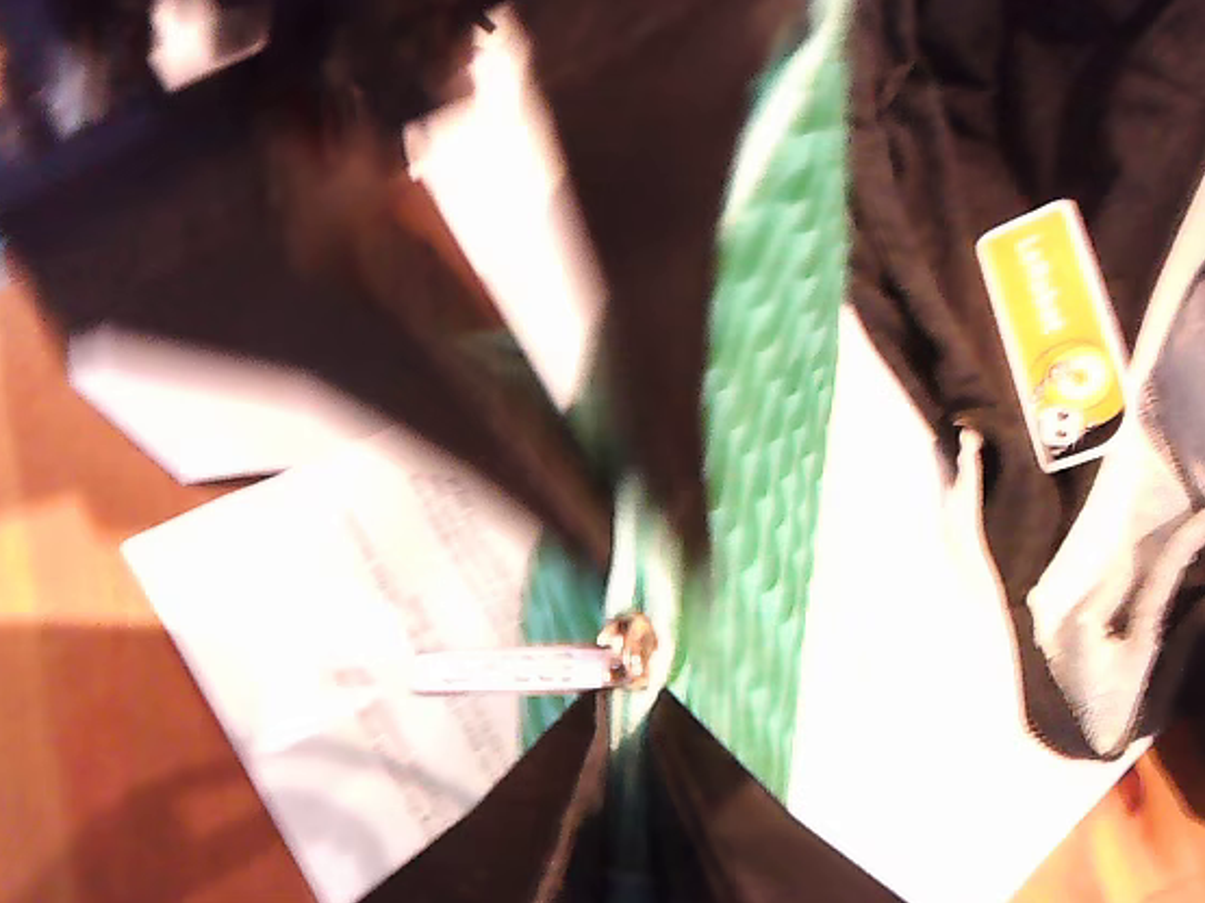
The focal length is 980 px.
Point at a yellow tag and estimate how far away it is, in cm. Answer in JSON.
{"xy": [1056, 335], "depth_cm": 36.8}
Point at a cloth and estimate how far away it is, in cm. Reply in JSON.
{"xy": [988, 120], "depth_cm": 40.9}
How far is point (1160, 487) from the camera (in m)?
0.361
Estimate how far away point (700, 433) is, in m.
0.127
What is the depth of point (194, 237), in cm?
9.7
